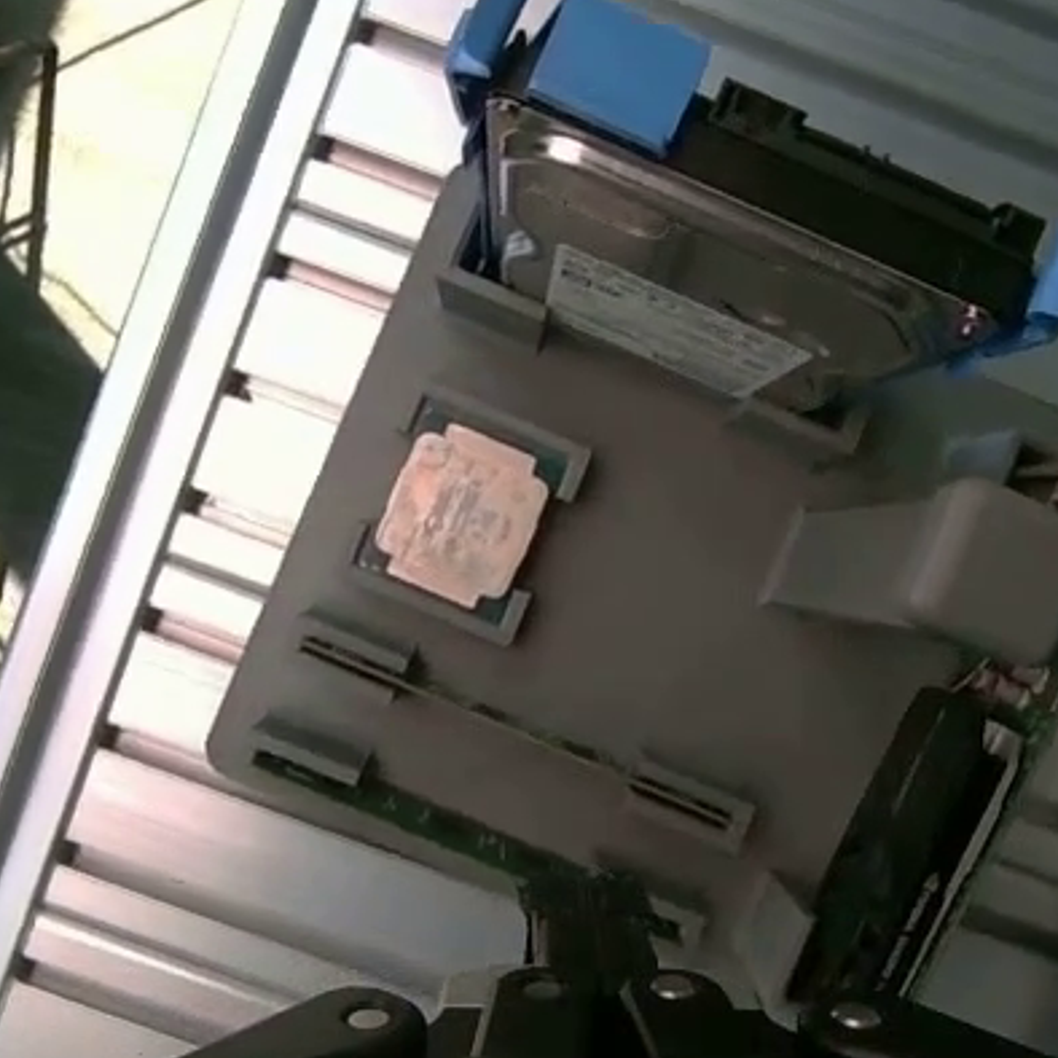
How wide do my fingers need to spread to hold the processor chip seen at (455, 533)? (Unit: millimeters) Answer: A gripper closing on the processor chip seen at (455, 533) needs an opening of about 43 mm.
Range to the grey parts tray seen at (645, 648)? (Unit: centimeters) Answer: The distance from the camera to the grey parts tray seen at (645, 648) is 33.0 cm.
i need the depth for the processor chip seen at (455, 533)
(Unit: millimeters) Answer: The estimated depth of the processor chip seen at (455, 533) from the camera is 316 mm.
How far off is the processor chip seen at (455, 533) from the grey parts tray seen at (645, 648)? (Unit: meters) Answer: The distance of the grey parts tray seen at (645, 648) from the processor chip seen at (455, 533) is about 0.070 m.
